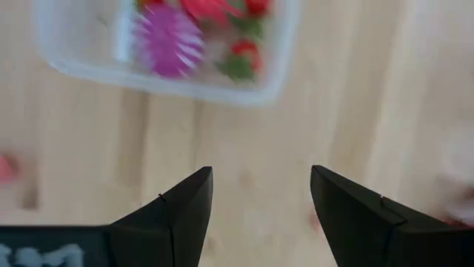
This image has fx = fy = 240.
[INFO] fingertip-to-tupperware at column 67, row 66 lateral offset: Left: 16 cm
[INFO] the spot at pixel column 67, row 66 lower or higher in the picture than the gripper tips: Higher
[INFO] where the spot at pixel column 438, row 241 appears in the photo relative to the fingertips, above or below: Below
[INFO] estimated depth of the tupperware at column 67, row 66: 21 cm
